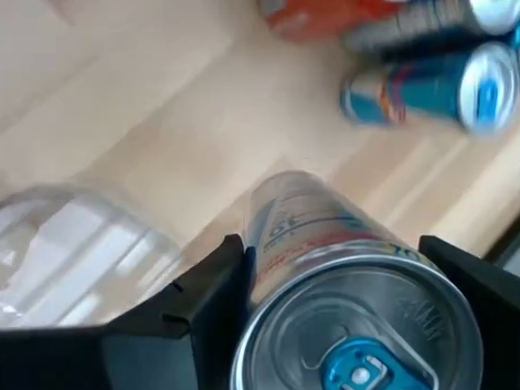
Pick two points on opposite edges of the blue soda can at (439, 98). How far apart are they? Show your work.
Physical size ≈ 12.9 cm
Edge pixels: (352, 119), (519, 80)
Size in the image = √((519 - 352)² + (119 - 80)²) = 171 px
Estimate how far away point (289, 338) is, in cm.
7.8
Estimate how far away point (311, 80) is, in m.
0.31
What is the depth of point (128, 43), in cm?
24.7
